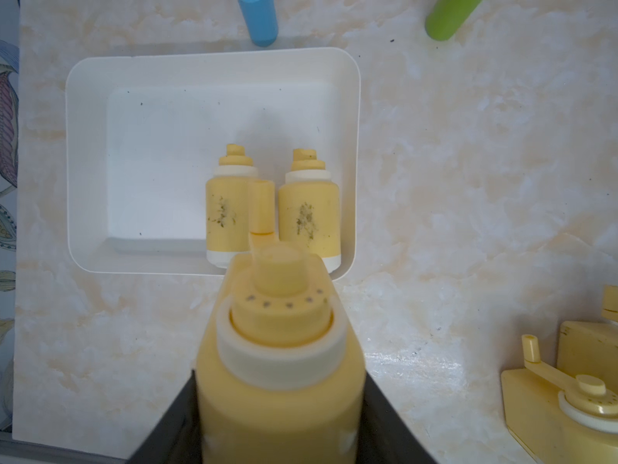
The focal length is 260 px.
Input: Which of the spot at (223, 222) or the spot at (564, 222) is the shorter distance from the camera? Answer in JSON.
Output: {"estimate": "spot at (223, 222)"}
Input: Guess how far the spot at (95, 329) is from the lens. Report lengths in mm. Answer in JSON.
Output: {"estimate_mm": 273}
Input: From this vantage point, how far off is the spot at (123, 299)? Report lengths in mm. Answer in JSON.
Output: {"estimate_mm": 270}
Input: How much is the distance from the spot at (95, 329) to the spot at (588, 82)? Report lengths in mm. Answer in JSON.
Output: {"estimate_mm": 543}
